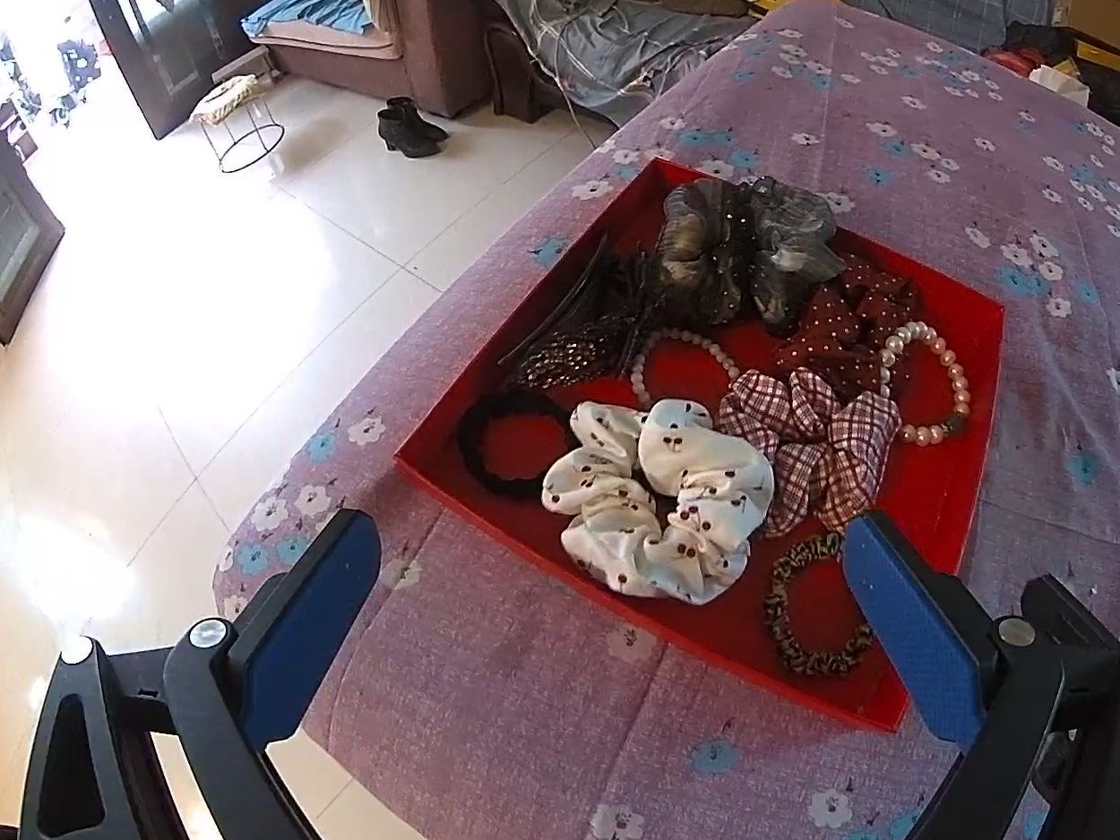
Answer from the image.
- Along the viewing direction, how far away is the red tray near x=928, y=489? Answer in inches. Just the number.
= 9.3
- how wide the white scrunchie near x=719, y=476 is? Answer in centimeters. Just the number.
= 7.9
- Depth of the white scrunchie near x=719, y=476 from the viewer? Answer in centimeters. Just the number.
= 20.1
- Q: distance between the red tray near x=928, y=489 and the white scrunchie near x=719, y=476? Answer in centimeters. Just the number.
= 12.4
